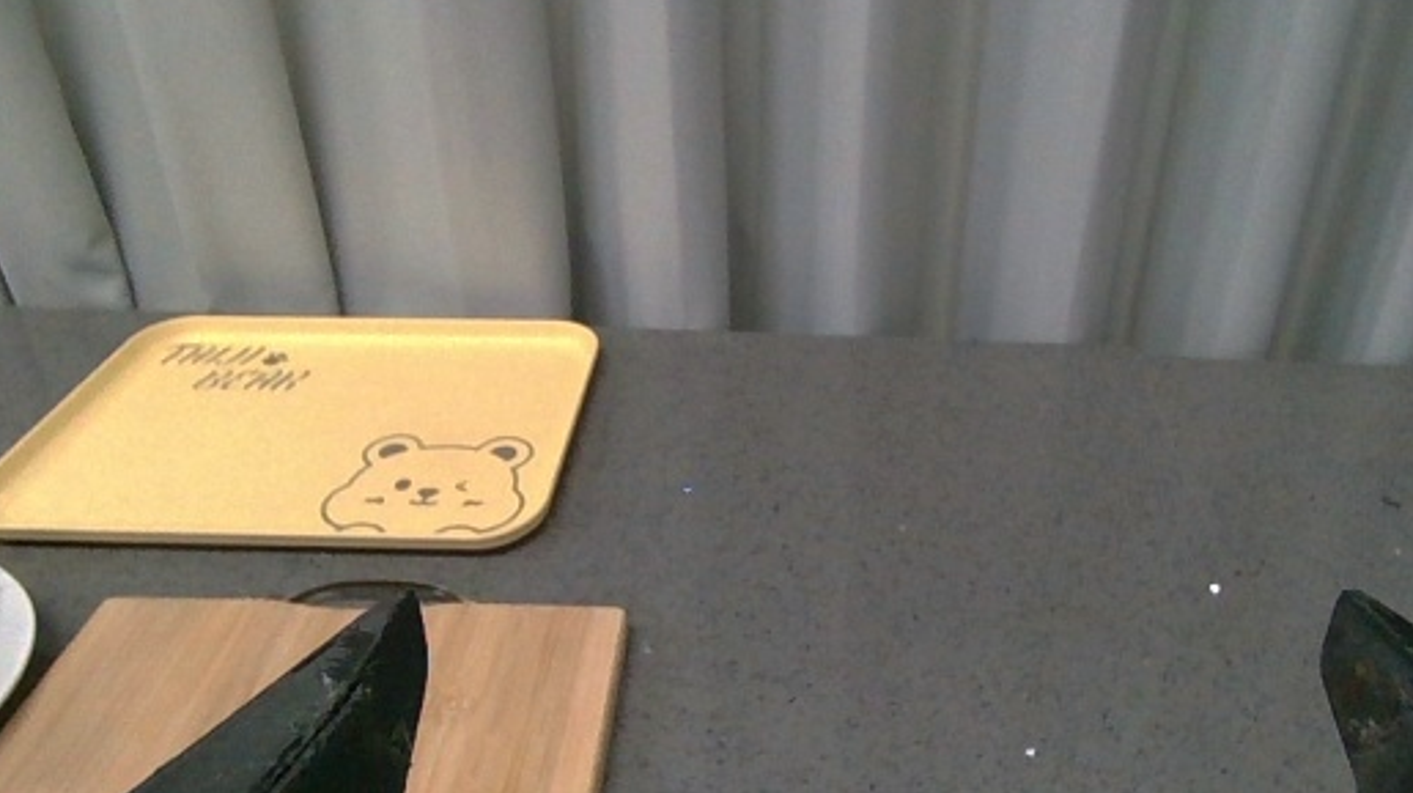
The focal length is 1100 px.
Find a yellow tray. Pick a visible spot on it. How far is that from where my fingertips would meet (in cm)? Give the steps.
Where the fingertips would meet: at (846, 618), depth ≈ 10.0 cm
Yellow tray: at (220, 429), depth ≈ 64.4 cm
Ahead = object depth - fingertip depth = 64.4 - 10.0 = 54.4 cm
Right of the fingertips ≈ -32.8 cm
Down from the fingertips ≈ 1.1 cm
Total distance = sqrt(ahead^2 + right^2 + down^2) = sqrt(54.4^2 + (-32.8)^2 + 1.1^2) = 63.5 cm
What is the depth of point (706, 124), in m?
0.69
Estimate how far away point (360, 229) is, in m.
0.74
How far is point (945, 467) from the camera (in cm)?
61.1
